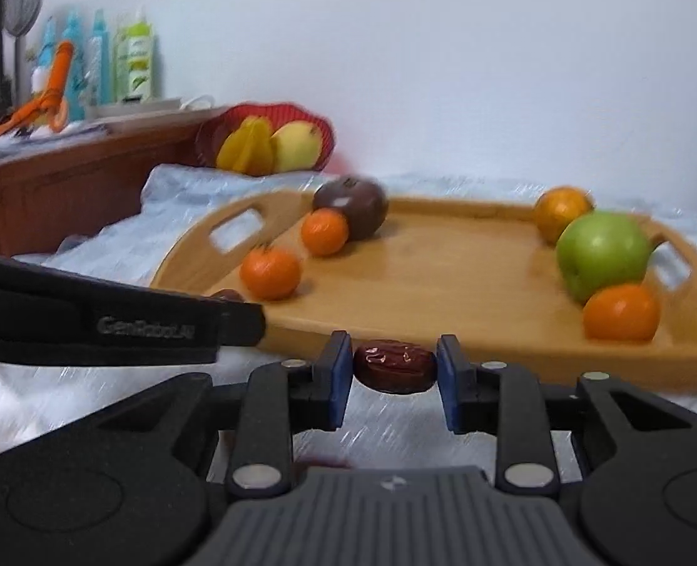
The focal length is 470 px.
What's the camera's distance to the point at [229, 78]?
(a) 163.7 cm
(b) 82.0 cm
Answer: b
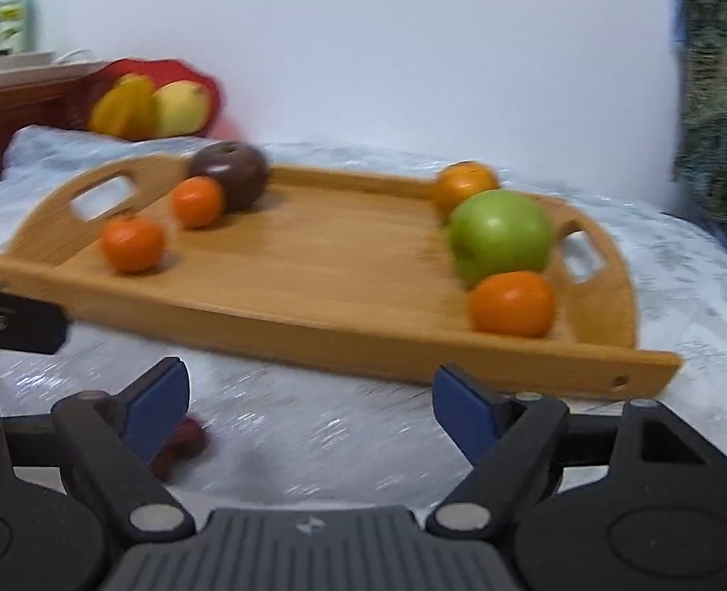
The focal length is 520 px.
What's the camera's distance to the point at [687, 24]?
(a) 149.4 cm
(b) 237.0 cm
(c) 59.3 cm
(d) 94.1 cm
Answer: c
